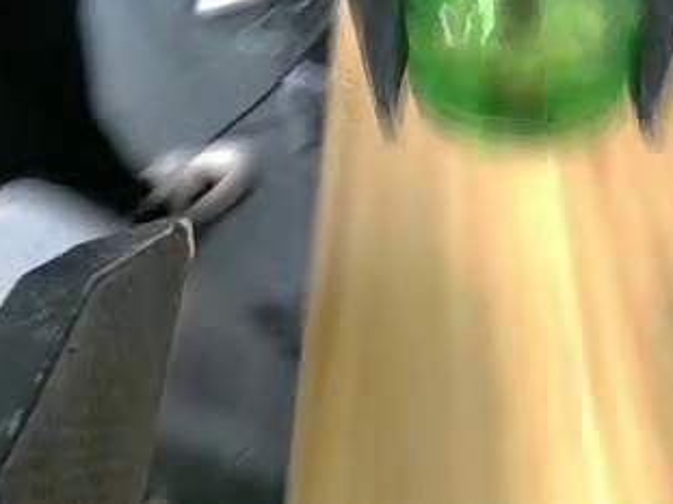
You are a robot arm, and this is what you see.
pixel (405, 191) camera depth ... 36.6 cm
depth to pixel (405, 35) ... 15.6 cm
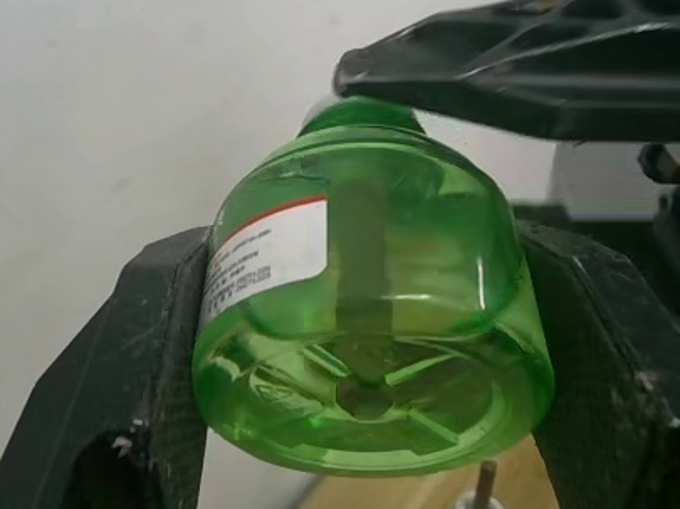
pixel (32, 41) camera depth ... 16.2 cm
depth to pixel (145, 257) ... 8.3 cm
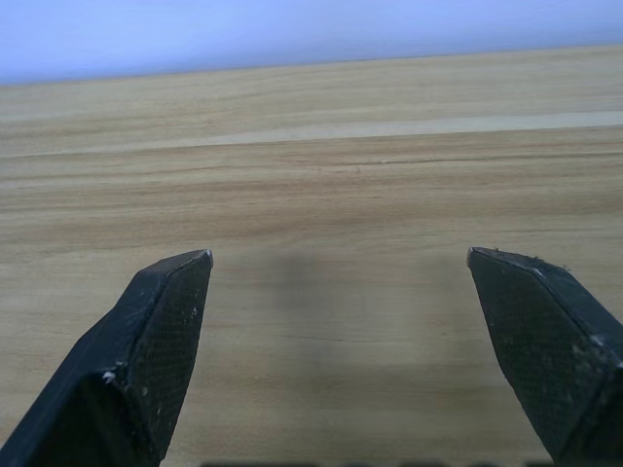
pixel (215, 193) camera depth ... 15.7 cm
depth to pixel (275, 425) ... 10.1 cm
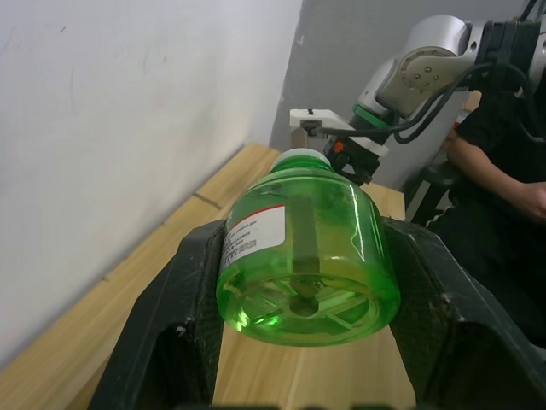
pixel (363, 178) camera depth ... 35.7 cm
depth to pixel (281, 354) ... 28.3 cm
